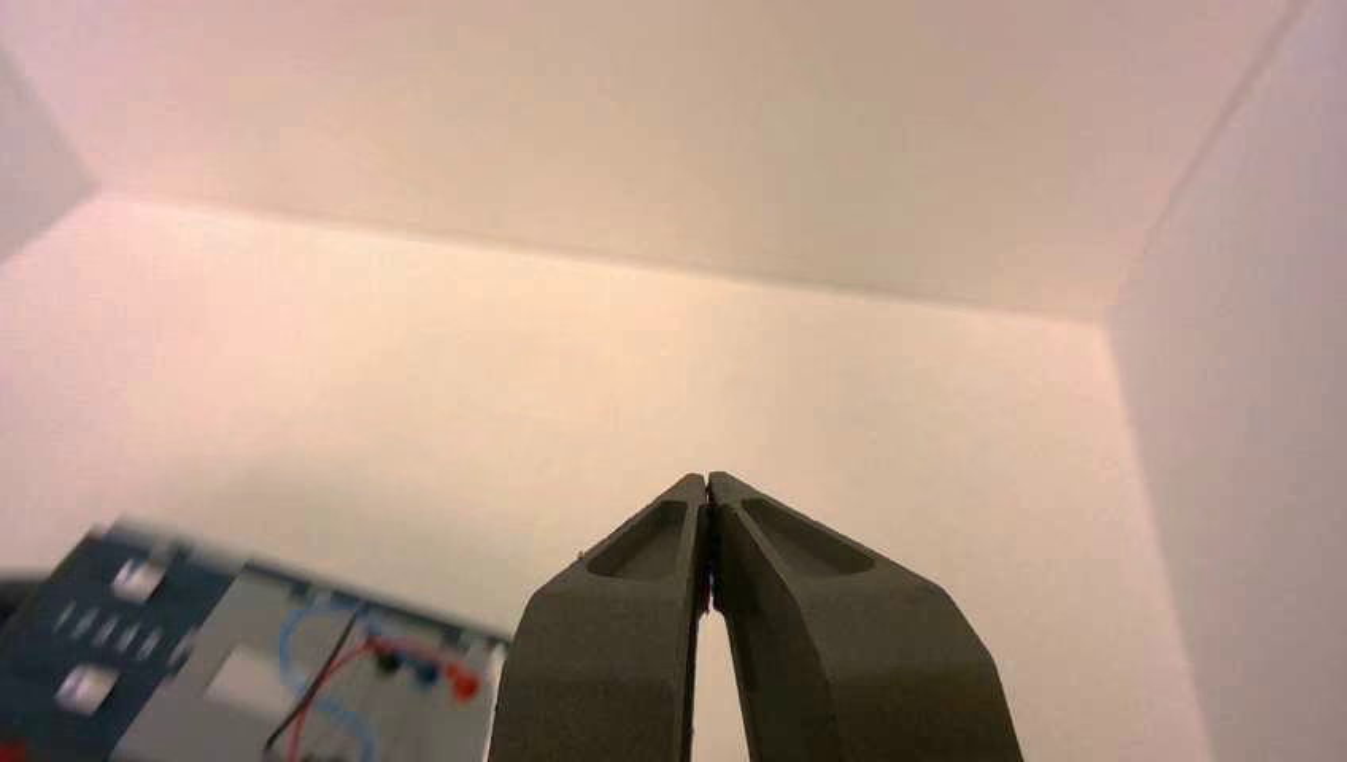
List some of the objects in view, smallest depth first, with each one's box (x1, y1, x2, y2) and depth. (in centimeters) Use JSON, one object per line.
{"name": "blue cable", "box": [278, 603, 376, 762], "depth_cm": 35.6}
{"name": "gray electronic task board", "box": [0, 525, 508, 762], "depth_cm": 36.9}

